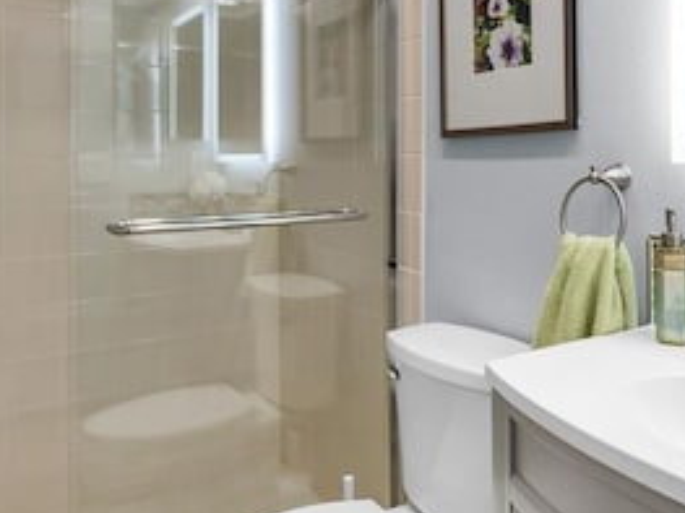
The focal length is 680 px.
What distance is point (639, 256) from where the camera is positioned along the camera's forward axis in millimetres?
1272

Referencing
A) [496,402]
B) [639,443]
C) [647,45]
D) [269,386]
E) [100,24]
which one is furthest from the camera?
[269,386]

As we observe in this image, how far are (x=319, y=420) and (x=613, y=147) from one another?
116 cm

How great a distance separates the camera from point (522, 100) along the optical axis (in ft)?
4.93

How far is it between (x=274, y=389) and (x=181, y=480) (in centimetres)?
33

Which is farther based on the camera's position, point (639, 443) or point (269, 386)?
point (269, 386)

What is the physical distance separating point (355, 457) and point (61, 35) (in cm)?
159

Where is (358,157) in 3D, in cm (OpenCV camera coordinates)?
(5, -29, 196)

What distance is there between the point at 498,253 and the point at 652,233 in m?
0.44

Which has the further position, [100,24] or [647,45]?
[100,24]

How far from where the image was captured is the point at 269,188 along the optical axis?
1863mm

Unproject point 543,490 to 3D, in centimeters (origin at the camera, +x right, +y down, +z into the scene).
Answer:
(27, 31, 91)

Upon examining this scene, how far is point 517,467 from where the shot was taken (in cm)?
98

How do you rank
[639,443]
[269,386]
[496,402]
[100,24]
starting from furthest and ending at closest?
[269,386]
[100,24]
[496,402]
[639,443]

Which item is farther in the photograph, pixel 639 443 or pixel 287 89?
pixel 287 89

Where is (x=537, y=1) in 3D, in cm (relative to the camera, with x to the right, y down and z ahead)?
(44, -57, 144)

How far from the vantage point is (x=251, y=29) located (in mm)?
1790

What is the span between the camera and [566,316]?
1.27 meters

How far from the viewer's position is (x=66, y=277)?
234cm

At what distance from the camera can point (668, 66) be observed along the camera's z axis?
120 centimetres

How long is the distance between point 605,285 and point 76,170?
1260 millimetres

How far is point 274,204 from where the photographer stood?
1877 millimetres

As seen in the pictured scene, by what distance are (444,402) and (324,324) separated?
655 mm
